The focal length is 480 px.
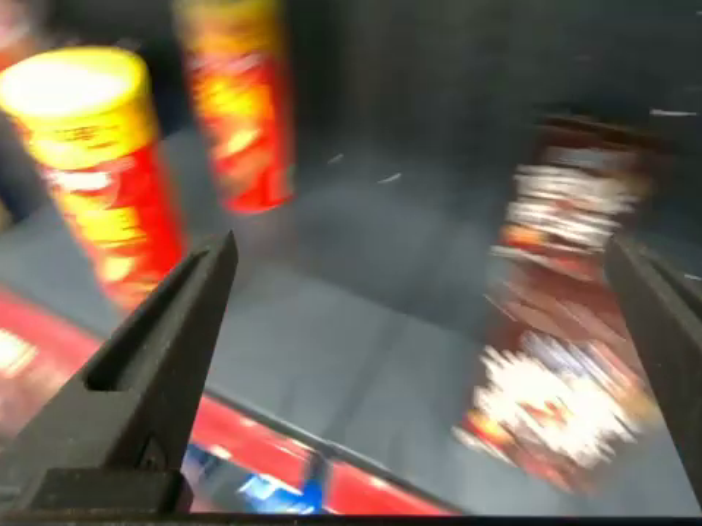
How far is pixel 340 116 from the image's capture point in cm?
51.7

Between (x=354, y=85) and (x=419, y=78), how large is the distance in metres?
0.072

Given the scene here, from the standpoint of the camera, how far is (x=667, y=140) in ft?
1.218

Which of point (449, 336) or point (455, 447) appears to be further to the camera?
point (449, 336)

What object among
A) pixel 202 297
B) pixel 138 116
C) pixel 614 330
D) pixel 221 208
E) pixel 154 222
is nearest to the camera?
pixel 202 297

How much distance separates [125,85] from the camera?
25.9 centimetres

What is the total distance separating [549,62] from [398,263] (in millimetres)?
214

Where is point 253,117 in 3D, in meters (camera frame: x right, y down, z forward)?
(-0.085, -0.129, 0.430)

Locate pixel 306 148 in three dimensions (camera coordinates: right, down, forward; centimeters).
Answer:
(-4.9, -13.1, 54.9)

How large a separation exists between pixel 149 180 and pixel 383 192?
0.265 metres

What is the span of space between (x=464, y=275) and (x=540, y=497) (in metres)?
0.194

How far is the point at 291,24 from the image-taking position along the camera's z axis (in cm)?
46.5

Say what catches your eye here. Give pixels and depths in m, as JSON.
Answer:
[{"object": "blurred brown cookie box", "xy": [569, 307], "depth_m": 0.226}]

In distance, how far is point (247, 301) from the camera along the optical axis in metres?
0.415

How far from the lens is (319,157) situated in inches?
21.39

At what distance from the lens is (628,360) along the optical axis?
0.707ft

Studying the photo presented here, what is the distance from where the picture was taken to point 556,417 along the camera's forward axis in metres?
0.274

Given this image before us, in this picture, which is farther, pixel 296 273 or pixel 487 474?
pixel 296 273
